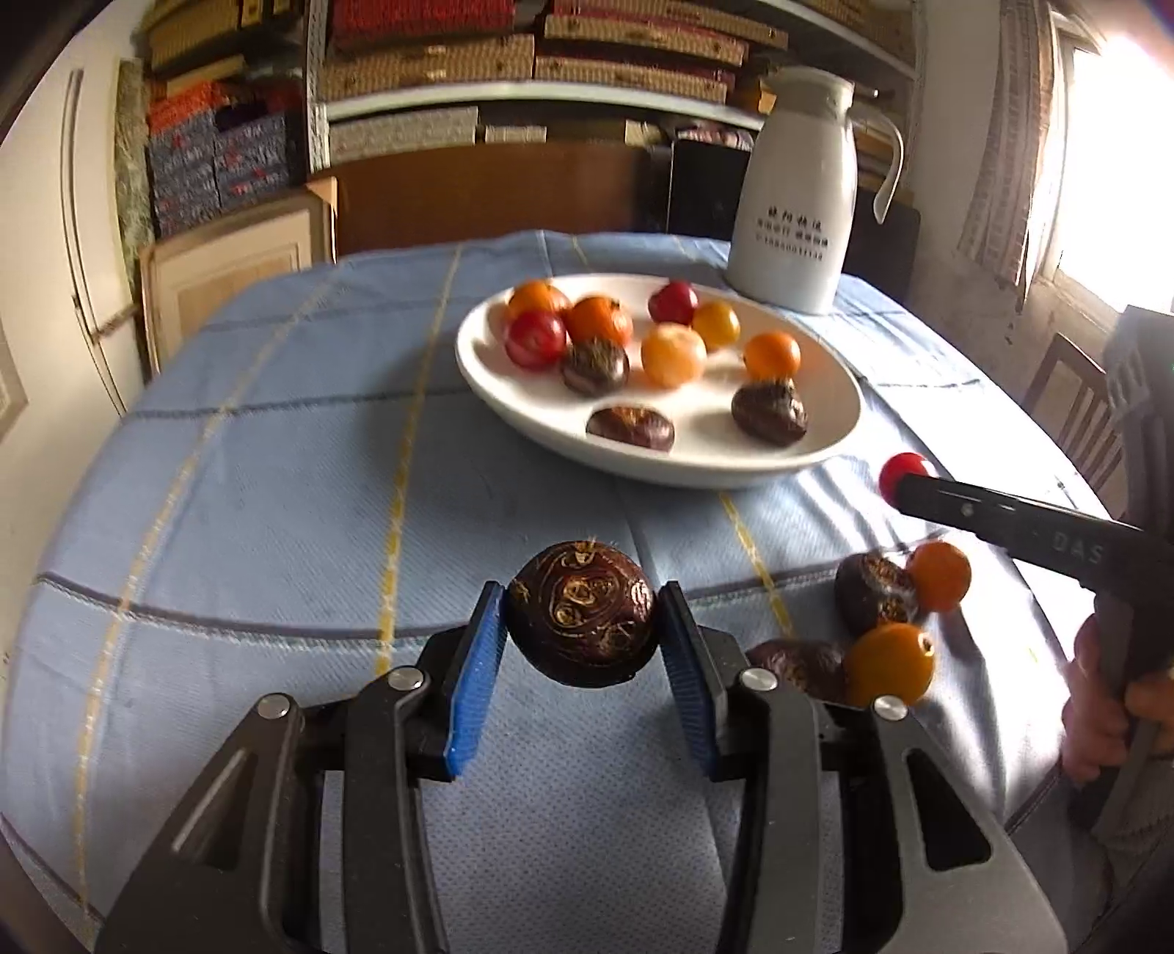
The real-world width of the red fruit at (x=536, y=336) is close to 0.037 meters.
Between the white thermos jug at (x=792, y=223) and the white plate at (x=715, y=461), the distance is 0.380 meters.
